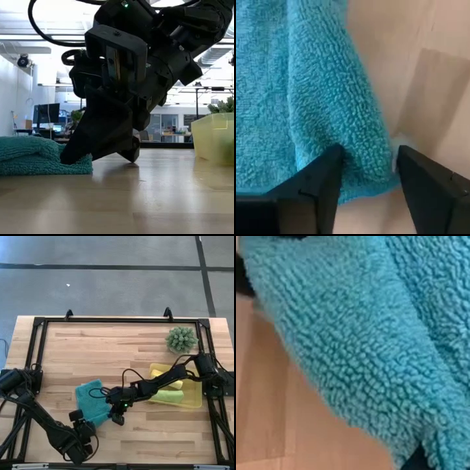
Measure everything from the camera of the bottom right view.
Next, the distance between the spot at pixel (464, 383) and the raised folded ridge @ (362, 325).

3.3 cm

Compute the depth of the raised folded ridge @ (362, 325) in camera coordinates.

12.3 cm

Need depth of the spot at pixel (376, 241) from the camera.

14.0 cm

